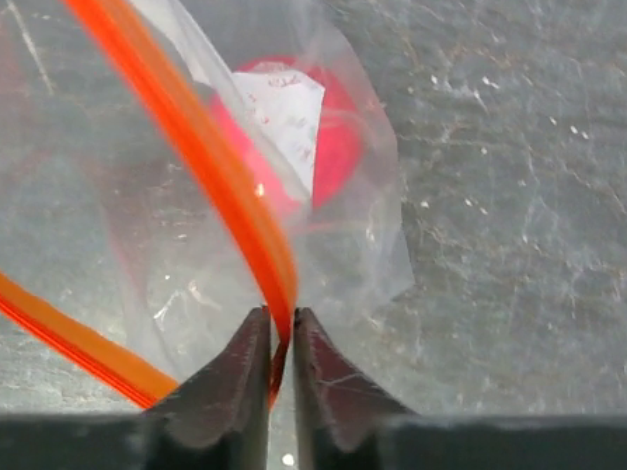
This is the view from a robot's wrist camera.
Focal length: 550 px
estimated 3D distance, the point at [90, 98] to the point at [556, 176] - 0.293 m
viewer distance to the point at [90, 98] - 0.342 m
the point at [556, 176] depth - 0.340 m
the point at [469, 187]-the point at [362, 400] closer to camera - the point at [362, 400]
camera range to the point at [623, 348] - 0.336 m
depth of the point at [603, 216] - 0.339 m
